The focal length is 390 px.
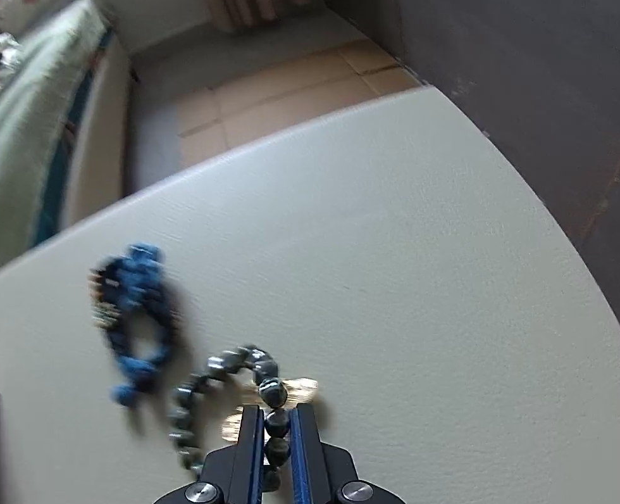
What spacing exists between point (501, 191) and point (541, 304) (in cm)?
6.5

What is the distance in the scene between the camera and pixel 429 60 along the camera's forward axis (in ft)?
2.882

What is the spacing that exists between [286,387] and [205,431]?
0.041 metres

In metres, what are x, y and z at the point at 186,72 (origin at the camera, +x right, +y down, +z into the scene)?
(-0.444, -0.700, 1.325)

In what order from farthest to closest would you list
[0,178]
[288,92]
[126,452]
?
[288,92] → [0,178] → [126,452]

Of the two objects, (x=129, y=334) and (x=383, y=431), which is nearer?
(x=383, y=431)

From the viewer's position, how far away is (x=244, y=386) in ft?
0.522

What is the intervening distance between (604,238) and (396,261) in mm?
538

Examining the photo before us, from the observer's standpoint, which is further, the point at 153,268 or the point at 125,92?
the point at 125,92

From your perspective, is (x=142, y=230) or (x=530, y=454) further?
(x=142, y=230)

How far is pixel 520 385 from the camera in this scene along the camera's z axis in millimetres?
135

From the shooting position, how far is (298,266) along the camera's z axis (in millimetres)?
189

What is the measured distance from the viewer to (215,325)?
18.0cm

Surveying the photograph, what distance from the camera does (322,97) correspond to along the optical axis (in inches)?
40.80

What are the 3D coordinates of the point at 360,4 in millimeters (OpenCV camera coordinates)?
(186, -837, 1114)

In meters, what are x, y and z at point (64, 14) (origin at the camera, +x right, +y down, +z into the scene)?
(-0.784, -0.861, 0.951)

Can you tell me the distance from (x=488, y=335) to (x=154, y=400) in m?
0.154

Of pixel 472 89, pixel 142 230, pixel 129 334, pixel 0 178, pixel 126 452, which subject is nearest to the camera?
pixel 126 452

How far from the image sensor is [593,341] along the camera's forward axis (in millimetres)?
135

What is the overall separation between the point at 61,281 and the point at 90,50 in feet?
3.317

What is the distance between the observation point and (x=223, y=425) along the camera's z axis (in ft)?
0.491

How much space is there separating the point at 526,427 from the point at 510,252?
8.0 centimetres

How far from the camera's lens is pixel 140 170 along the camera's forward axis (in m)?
1.029
